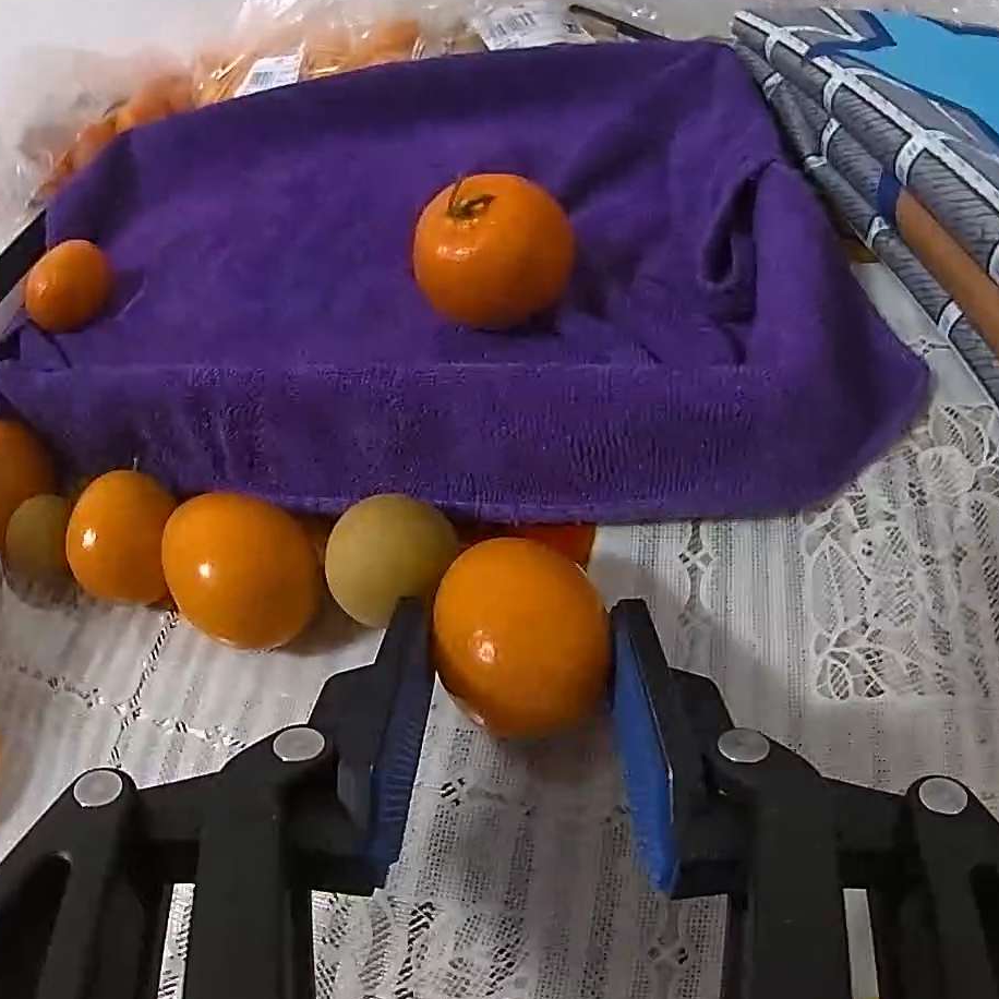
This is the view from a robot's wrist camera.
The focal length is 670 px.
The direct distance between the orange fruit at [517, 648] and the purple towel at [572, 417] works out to 1.8 in.
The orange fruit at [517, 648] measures 1.1 in across.
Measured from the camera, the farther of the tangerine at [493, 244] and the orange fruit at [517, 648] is the tangerine.
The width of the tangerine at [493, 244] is 1.6 in.
